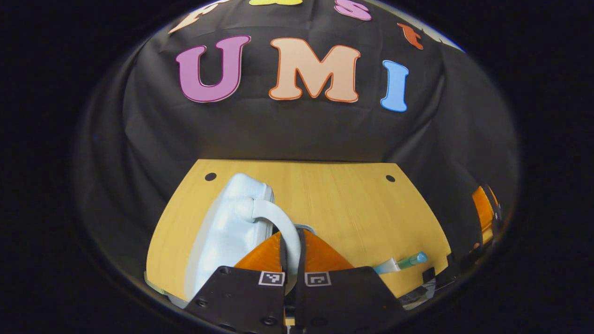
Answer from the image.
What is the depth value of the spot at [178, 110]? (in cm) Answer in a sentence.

In this image, the depth of the spot at [178, 110] is roughly 44.6 centimetres.

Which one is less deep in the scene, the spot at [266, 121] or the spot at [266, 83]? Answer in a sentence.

Checking the spot at [266, 121] against the spot at [266, 83], the one with less depth is the spot at [266, 83].

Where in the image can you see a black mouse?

I can't find the black mouse in this picture.

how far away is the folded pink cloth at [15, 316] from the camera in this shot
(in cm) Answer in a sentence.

No folded pink cloth in view, so I can't say.

